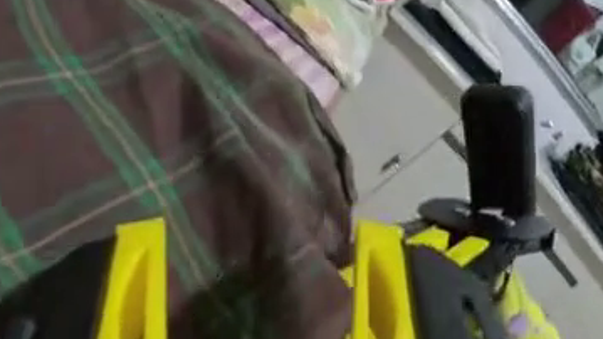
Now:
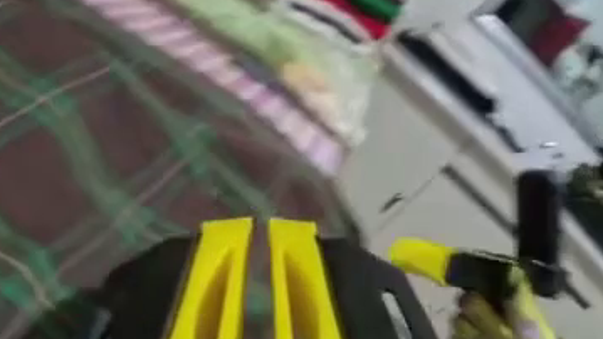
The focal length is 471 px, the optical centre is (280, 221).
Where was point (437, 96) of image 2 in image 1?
[441, 62]
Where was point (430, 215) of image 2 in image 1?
[428, 177]
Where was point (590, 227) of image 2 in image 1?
[583, 207]
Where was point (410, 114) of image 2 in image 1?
[413, 80]
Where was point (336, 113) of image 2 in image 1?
[337, 54]
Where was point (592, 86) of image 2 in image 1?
[600, 76]
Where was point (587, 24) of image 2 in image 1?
[599, 15]
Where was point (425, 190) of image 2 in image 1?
[425, 153]
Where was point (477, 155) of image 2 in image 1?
hidden
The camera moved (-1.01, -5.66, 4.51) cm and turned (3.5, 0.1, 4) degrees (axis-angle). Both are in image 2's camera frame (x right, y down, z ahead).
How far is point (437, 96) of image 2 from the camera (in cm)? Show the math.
In image 1: (441, 62)
Lens distortion: too large to triangulate
Depth by eye: about 136.1 cm
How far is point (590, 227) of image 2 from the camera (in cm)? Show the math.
In image 1: (583, 207)
Lens distortion: too large to triangulate
Depth by eye: about 145.6 cm
